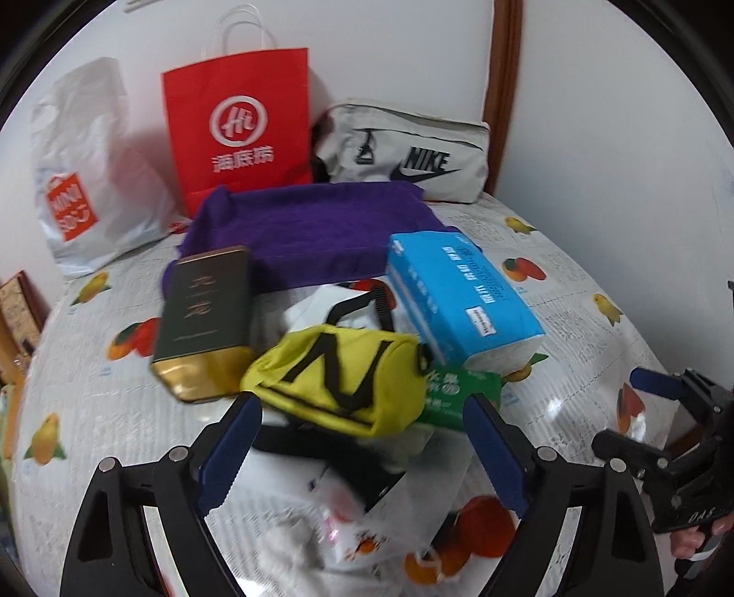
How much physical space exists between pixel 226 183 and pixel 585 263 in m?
0.749

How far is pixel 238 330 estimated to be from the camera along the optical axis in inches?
6.79

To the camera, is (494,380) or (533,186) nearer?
(494,380)

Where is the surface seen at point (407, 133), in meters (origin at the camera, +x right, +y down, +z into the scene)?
(0.077, -0.320, 0.407)

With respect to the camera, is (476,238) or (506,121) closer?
(476,238)

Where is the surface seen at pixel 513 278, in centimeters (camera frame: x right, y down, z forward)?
(20.2, -5.5, 33.7)

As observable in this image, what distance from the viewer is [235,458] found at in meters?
0.080

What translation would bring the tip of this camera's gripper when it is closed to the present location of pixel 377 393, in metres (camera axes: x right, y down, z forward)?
(0.008, 0.002, 0.005)

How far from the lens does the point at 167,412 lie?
0.184 m

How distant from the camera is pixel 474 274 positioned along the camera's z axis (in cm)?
23.2

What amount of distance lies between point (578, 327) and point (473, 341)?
218 mm

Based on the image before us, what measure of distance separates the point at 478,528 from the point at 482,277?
7.96 inches

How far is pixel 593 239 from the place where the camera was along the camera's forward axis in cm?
45.2

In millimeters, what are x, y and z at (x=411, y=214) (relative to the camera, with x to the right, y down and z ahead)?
(74, -159, 402)

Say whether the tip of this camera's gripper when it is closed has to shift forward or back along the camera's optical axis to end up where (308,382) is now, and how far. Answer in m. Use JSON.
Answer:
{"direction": "forward", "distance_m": 0.025}

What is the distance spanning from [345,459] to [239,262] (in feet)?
0.580

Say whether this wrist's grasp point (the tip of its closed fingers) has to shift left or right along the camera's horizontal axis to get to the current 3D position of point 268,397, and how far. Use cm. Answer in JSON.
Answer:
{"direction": "left", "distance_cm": 5.5}

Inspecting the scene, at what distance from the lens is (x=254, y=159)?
37.4 cm

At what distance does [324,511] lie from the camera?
13.7 centimetres

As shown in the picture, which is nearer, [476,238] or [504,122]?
[476,238]

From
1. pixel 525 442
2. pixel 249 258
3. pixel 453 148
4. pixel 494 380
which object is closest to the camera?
pixel 525 442

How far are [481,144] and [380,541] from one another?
2.077ft

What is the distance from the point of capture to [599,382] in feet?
0.730

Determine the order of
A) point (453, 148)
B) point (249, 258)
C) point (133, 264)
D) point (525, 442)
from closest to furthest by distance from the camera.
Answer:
point (525, 442)
point (249, 258)
point (133, 264)
point (453, 148)

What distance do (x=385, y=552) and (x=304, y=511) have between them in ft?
0.192

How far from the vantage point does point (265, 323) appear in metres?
0.258

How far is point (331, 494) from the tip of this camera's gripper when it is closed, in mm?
64
